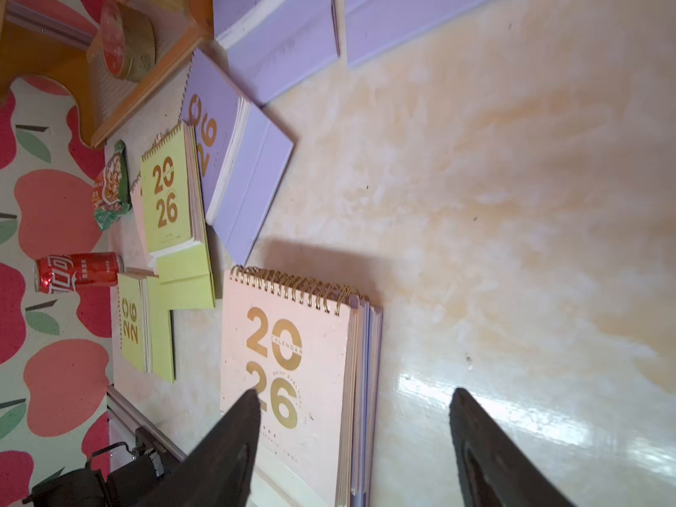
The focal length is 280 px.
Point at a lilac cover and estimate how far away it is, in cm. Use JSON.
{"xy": [382, 23], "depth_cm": 20.6}
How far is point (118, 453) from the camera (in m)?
0.619
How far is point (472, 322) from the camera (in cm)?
17.6
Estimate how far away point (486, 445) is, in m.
0.076
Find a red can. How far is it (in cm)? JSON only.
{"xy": [69, 271], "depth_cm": 50.6}
